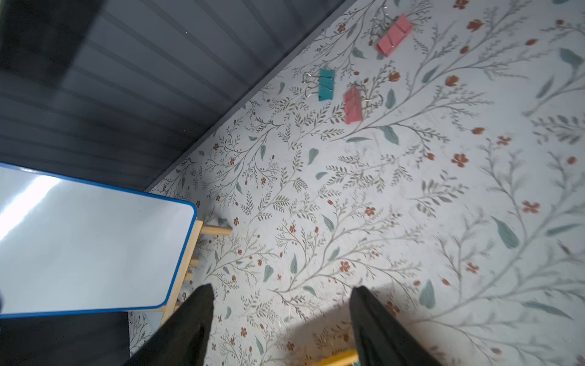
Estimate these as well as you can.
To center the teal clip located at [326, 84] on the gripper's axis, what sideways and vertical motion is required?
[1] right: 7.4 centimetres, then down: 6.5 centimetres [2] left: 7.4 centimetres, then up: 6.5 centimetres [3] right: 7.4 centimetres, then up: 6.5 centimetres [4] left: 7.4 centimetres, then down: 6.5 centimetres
[3]

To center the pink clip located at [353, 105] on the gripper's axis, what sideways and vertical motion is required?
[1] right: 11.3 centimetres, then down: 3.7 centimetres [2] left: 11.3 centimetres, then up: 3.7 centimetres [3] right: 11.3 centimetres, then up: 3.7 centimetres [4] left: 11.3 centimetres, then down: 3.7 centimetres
[3]

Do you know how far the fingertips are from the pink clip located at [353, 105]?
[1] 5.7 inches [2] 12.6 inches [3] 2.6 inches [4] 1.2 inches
[2]

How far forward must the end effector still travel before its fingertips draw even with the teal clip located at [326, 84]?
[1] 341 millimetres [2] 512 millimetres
[1]

